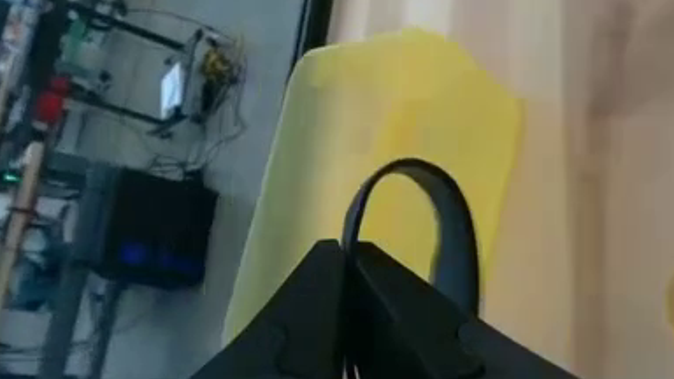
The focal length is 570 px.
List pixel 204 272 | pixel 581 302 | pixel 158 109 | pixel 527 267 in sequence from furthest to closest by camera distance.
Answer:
pixel 158 109
pixel 204 272
pixel 527 267
pixel 581 302

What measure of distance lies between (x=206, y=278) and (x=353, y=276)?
2.65 meters

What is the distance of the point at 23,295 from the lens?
298.6cm

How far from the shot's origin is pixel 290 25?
2580 millimetres

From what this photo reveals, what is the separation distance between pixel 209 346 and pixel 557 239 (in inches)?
93.71

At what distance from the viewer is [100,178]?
8.544ft

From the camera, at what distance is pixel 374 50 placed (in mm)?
280

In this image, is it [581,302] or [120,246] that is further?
[120,246]

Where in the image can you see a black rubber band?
(418, 225)

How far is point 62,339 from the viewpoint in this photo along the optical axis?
2588 millimetres

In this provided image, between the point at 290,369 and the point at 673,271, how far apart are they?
0.19 metres

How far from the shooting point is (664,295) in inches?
8.17

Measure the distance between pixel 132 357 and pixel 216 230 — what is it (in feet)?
3.52

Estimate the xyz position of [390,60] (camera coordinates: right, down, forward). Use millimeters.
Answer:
(26, -64, 282)

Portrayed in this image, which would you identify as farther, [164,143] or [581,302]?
[164,143]

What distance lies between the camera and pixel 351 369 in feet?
0.32

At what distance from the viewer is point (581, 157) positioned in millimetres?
246

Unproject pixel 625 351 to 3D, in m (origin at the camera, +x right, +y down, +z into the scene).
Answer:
(0.103, 0.058, 0.213)
